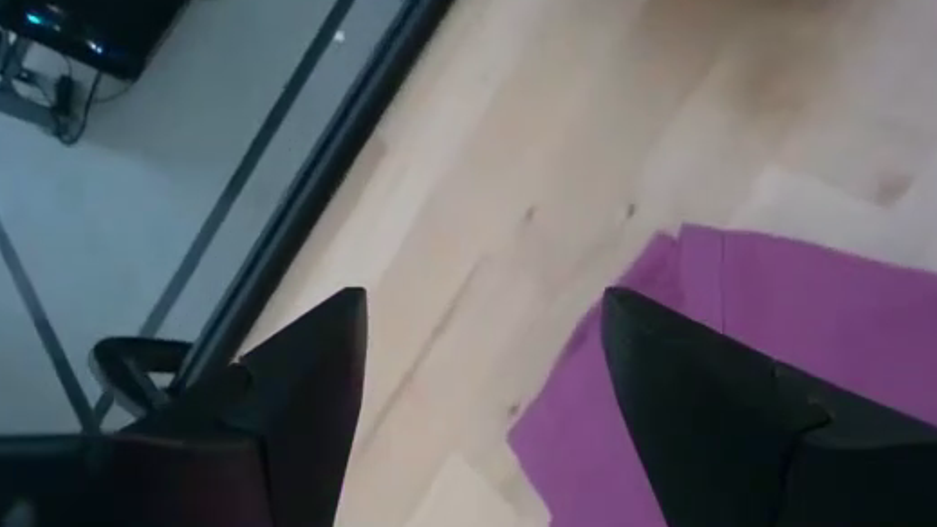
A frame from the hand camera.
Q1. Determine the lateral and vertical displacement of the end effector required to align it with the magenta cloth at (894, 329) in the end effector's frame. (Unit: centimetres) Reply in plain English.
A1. Aligning the claw with the magenta cloth at (894, 329) in gripper coordinates takes 13.7cm right and 4.2cm down.

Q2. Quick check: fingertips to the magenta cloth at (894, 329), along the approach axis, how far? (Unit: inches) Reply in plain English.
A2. The gripper's remaining advance to be level with the magenta cloth at (894, 329) is 2.6in.

